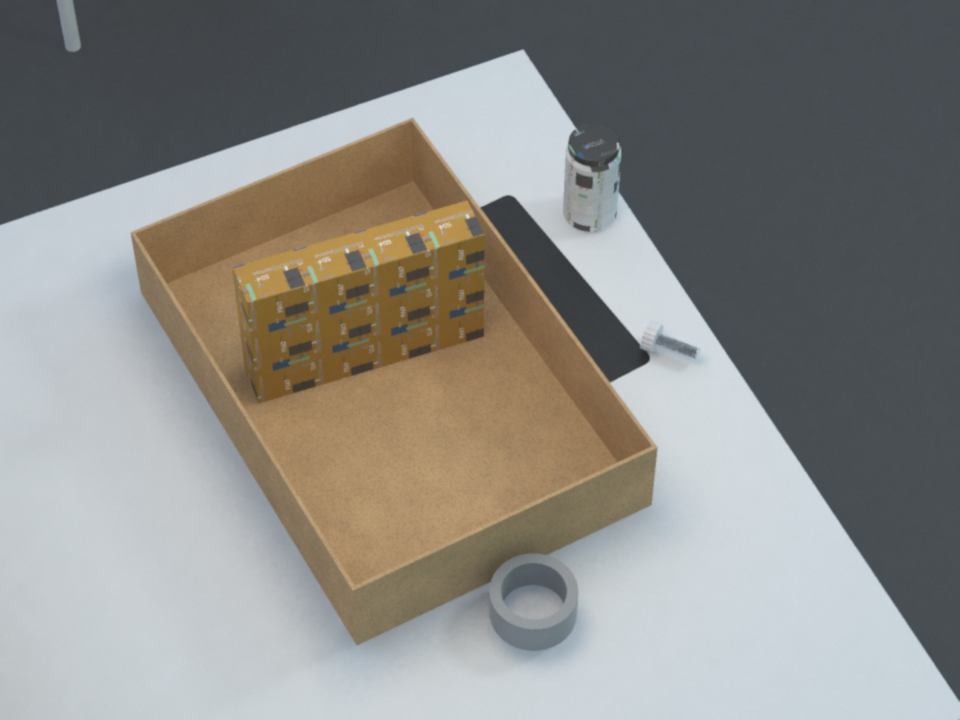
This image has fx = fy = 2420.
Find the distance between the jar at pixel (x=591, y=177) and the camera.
about 308 cm
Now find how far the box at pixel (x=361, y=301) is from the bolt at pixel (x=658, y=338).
about 39 cm
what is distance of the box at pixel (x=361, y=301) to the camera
about 291 cm
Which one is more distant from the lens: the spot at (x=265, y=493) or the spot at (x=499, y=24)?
the spot at (x=499, y=24)
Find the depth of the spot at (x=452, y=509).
about 290 cm
